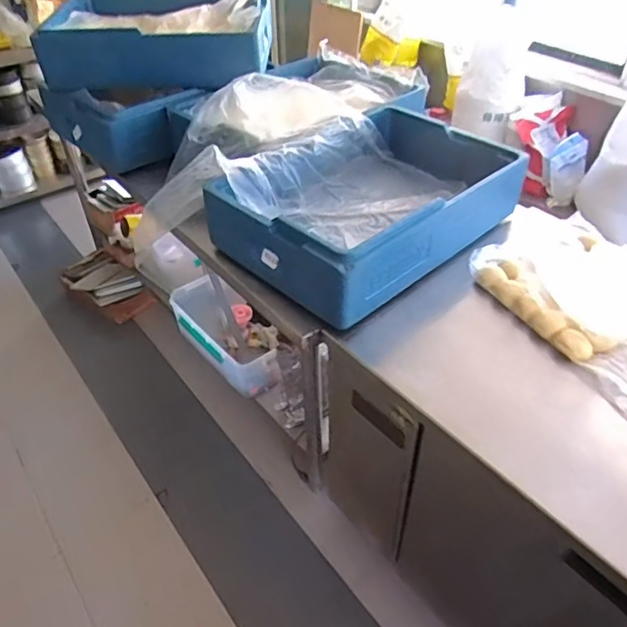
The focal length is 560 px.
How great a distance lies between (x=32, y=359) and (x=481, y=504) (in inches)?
75.50

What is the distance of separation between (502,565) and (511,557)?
0.099 ft

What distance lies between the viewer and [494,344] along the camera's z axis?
118.8 cm

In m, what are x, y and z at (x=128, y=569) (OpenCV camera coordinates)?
(-0.552, 0.765, 1.665)

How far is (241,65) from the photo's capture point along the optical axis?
6.000 ft

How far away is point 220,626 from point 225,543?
0.261 meters

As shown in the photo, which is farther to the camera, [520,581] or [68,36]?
[68,36]

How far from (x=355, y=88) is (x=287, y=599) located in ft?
5.340

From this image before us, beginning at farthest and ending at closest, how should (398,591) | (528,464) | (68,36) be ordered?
(68,36) > (398,591) > (528,464)

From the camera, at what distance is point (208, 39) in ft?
6.073

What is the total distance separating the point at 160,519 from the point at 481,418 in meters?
1.188

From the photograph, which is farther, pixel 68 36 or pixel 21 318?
pixel 21 318

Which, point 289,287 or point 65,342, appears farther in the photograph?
point 65,342

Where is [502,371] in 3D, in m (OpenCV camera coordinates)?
(0.384, 0.118, 1.133)

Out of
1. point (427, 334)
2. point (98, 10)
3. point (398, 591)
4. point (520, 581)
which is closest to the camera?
point (427, 334)

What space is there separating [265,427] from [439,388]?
0.958 meters

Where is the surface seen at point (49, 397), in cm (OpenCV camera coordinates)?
(-104.9, 33.6, 221.4)

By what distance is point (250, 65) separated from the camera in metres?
1.824

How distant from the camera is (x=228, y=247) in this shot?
4.531 ft

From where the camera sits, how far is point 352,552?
1.600m

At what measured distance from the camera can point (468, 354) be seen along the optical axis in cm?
115.3

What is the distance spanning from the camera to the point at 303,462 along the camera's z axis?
1.786 meters

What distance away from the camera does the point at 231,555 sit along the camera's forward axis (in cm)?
170.4
